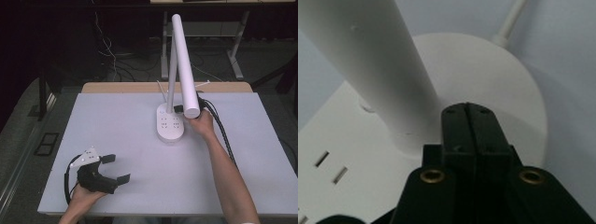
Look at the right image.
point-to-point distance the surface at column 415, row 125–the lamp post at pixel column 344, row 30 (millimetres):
34
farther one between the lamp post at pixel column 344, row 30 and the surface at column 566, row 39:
surface at column 566, row 39
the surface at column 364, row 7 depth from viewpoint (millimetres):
61
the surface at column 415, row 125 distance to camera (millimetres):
86
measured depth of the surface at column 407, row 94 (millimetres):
90
